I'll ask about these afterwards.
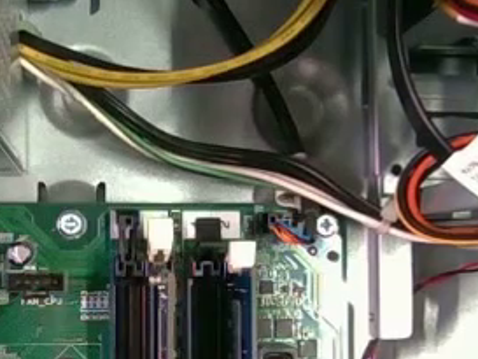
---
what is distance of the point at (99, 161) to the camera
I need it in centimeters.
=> 20.4
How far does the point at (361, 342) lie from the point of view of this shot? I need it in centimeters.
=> 21.4
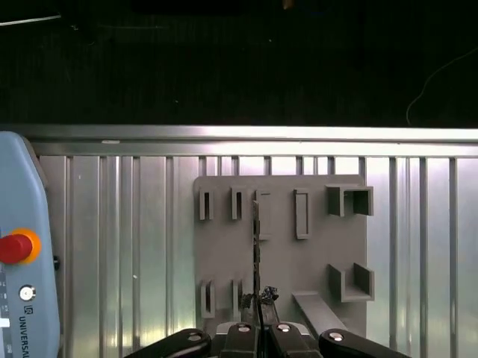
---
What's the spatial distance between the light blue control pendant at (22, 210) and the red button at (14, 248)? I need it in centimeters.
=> 4.2
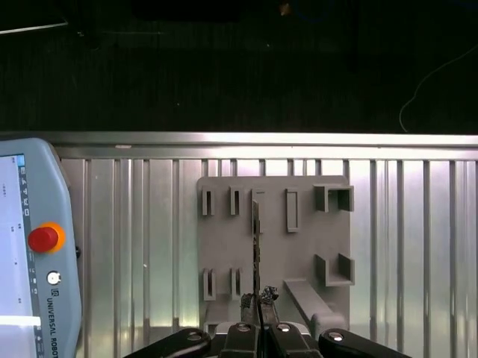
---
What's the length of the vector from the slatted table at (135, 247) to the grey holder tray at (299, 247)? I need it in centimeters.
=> 22.3
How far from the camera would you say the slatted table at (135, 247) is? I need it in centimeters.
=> 40.2
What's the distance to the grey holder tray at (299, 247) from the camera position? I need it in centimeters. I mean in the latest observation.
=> 40.5
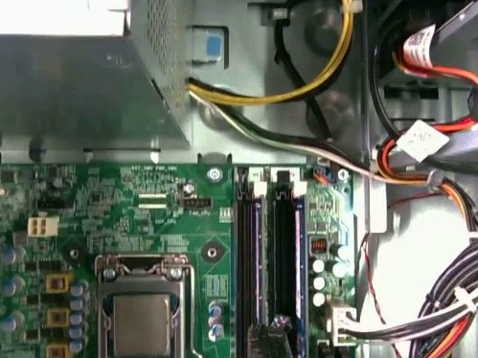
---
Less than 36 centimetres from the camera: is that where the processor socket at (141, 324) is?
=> yes
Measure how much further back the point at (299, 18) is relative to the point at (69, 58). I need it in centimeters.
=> 14.9
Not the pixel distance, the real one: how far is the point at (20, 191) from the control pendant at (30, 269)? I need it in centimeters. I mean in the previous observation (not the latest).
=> 9.7
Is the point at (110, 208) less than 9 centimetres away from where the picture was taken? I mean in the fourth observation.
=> no
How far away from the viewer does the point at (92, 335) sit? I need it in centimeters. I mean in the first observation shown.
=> 18.7
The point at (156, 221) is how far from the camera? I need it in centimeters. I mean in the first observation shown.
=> 18.8
